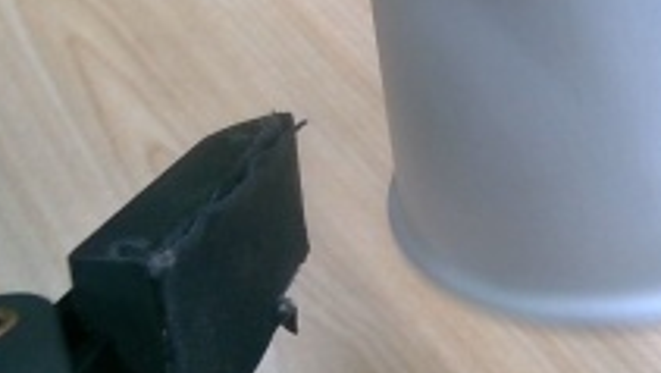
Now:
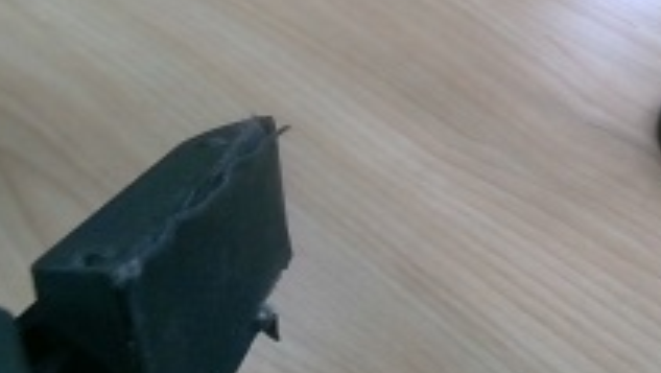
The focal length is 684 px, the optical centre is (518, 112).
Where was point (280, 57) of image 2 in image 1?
[353, 8]
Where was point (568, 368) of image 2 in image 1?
out of view
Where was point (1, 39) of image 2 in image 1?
out of view
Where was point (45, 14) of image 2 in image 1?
out of view
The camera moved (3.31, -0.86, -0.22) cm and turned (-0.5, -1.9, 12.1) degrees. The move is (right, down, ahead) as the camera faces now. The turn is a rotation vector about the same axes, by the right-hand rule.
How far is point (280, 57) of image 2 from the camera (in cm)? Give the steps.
Same point in image 1: (353, 8)
Lens distortion: small
Corrected for the turn = (353, 8) rotated by (0.5, 1.9, -12.1) degrees = (358, 37)
Parallax in x = 358 - 280 = 78 px
Pixels from centre = 358 - 518 = -160 px
Depth = (focal length * move right - pixels from centre * move ahead) / parallax = (684 * 3.31 - (-160) * (-0.22)) / 78 = (2264.04 - 35.2) / 78 = 2228.84 / 78 = 28.6 cm
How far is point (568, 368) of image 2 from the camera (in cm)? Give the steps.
Same point in image 1: out of view, so can't triangulate
Depth by eye: about 20.0 cm
